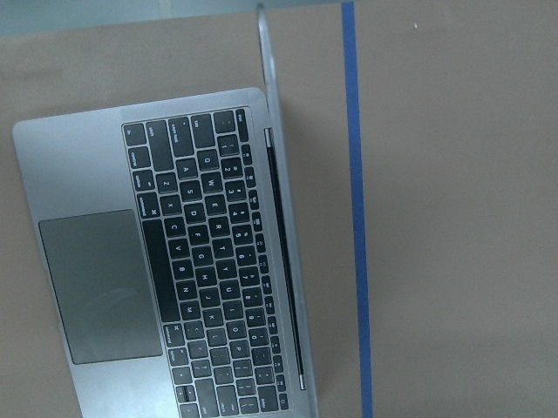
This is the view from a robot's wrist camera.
Looking at this photo, what's the depth of the point at 90,192?
(1) 703 mm (2) 328 mm (3) 1507 mm
(2)
Let me know the depth of the point at 306,97.
(1) 88 mm (2) 171 mm (3) 333 mm
(3)
Which sits in front relative to the camera, the point at 60,100 or the point at 364,370?
(1) the point at 364,370 (2) the point at 60,100
(2)
So is the point at 279,385 further from the camera than 700 mm, would you say?
(1) Yes (2) No
(2)
How far into the scene is the point at 467,342, counting from the camera?
(1) 701 mm (2) 369 mm (3) 102 mm (4) 194 mm
(2)
For this image, determine the depth of the point at 177,365.
(1) 356 mm (2) 177 mm
(1)
